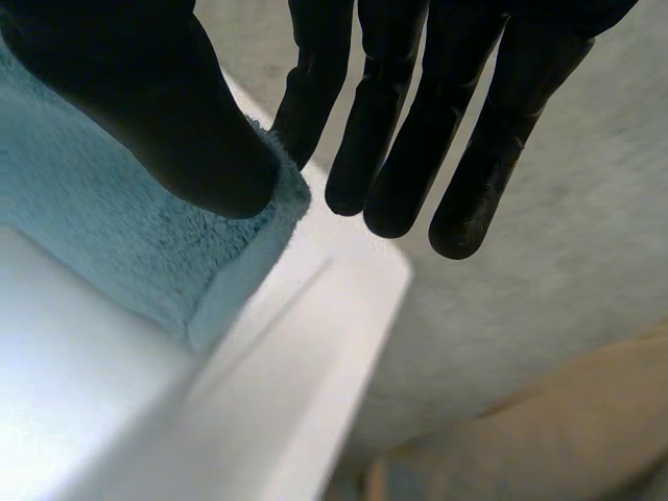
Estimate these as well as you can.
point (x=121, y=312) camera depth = 34cm
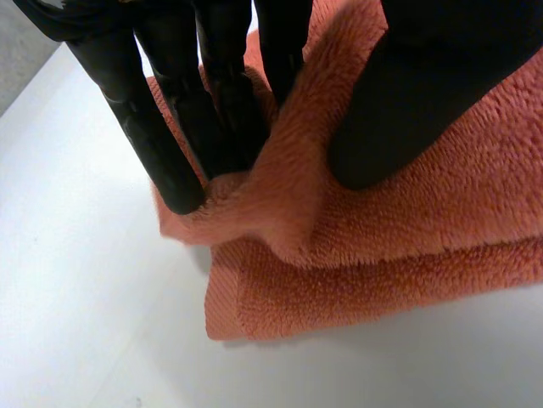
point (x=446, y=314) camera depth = 11cm
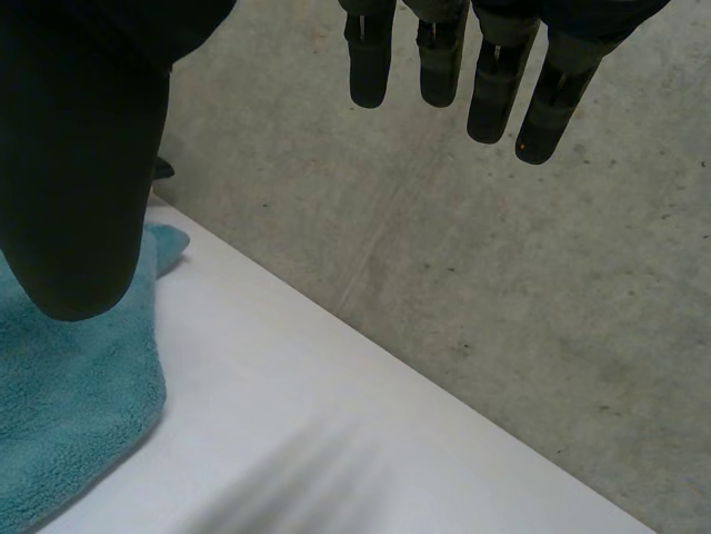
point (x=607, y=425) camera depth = 60cm
